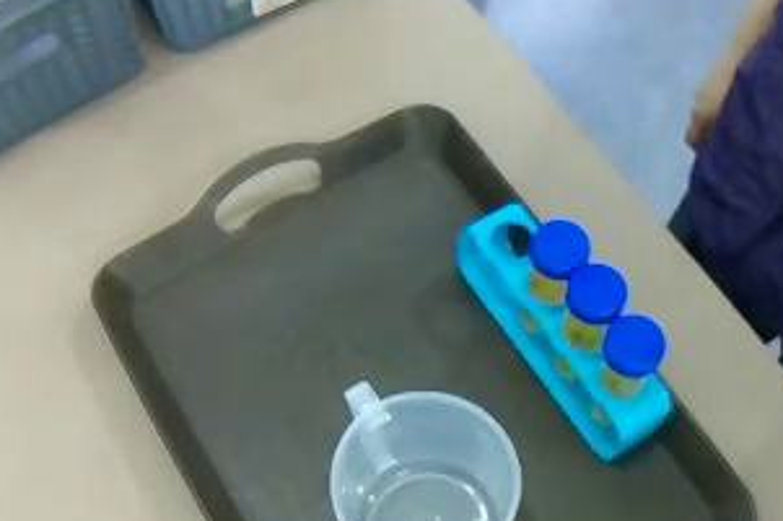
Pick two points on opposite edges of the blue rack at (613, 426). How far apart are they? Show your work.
Actual size: about 17.3 cm
Edge pixels: (477, 223), (646, 439)
Size in pixels = sqrt((646 - 477)^2 + (439 - 223)^2) = 274 px
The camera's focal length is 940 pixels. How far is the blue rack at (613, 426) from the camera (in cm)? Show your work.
Depth = focal length * actual size / size in pixels = 940 * 17.3 / 274 = 59.4 cm
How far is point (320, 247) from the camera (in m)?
0.643
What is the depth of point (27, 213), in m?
0.638
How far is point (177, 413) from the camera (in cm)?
58.1
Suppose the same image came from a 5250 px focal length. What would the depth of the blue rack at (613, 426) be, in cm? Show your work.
Depth = focal length * actual size / size in pixels = 5250 * 17.3 / 274 = 331.5 cm
